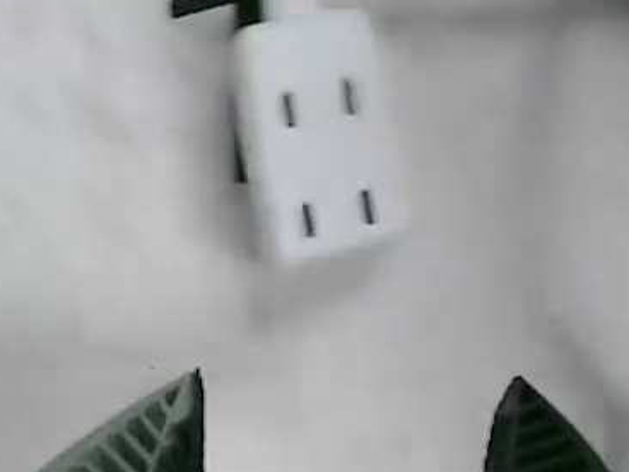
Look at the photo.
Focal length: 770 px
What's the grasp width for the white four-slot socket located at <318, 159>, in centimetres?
3.3 centimetres
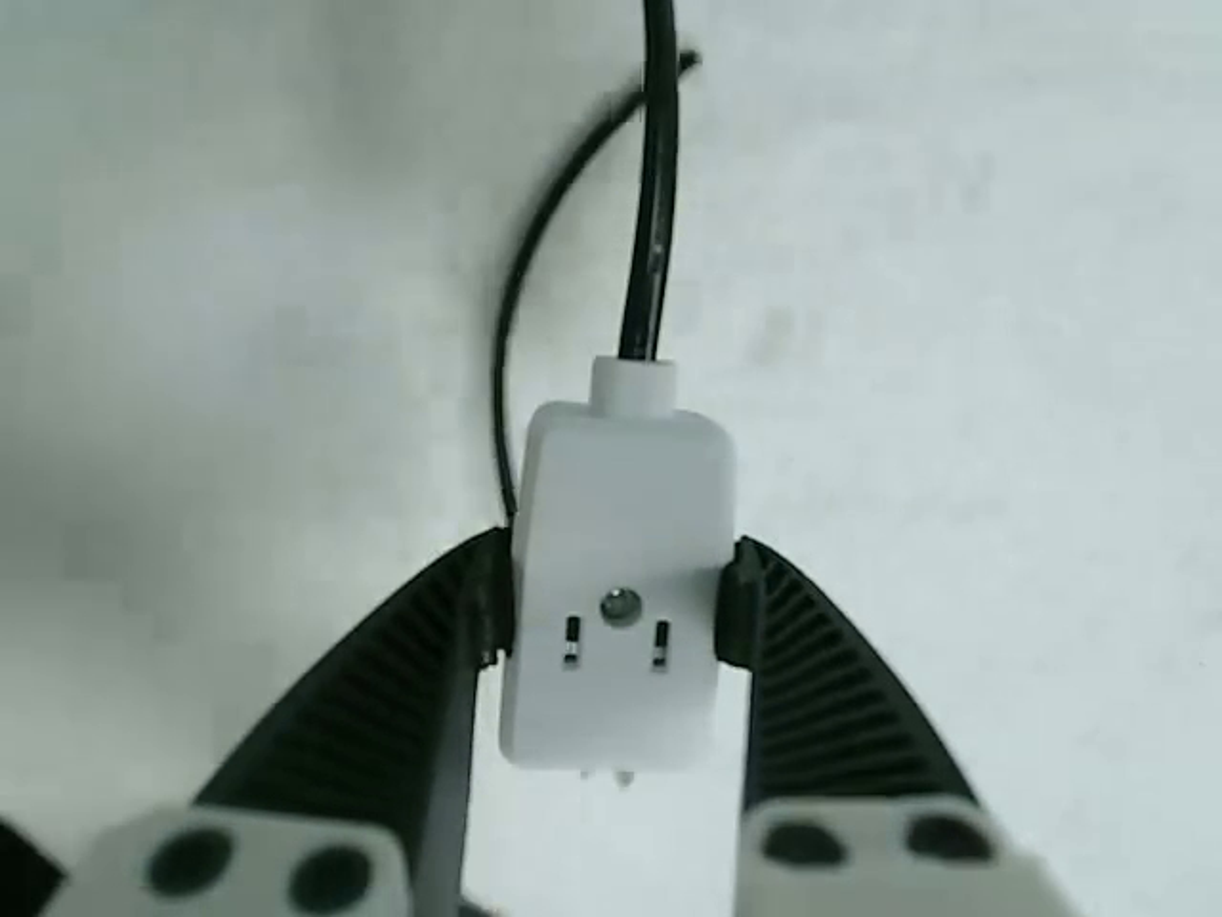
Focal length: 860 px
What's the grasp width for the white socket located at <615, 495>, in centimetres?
3.0 centimetres
